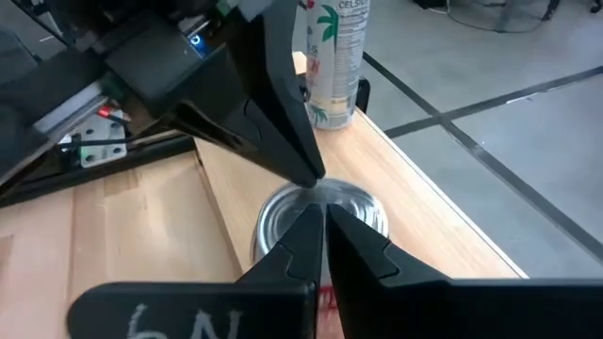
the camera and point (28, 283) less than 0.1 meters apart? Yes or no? no
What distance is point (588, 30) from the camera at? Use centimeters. Roughly 252.5 centimeters from the viewpoint.
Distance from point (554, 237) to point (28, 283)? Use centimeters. ~160.6 centimeters
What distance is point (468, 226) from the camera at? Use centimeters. 27.3 centimeters or so.
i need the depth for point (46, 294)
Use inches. 10.9 inches or so.
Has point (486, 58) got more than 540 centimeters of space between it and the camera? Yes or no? no
